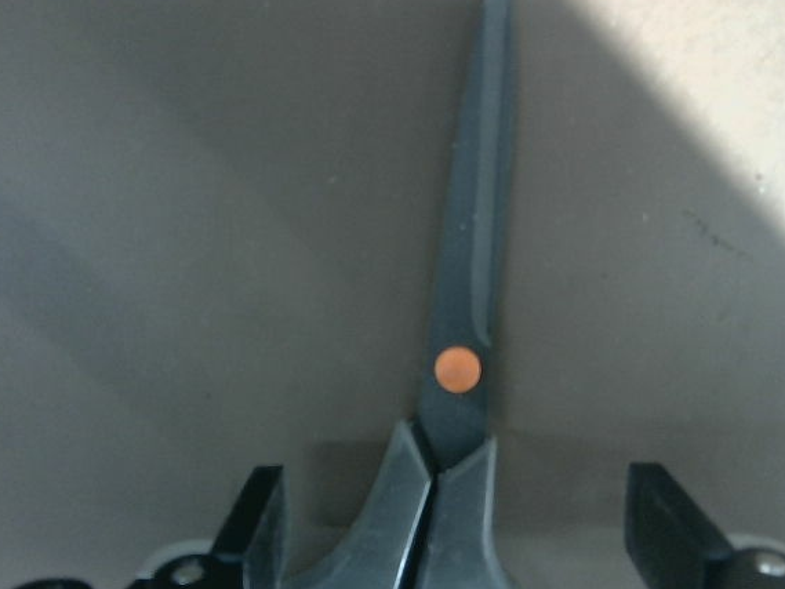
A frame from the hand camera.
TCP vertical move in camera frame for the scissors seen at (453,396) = up
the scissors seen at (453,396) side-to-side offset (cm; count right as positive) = -0.2
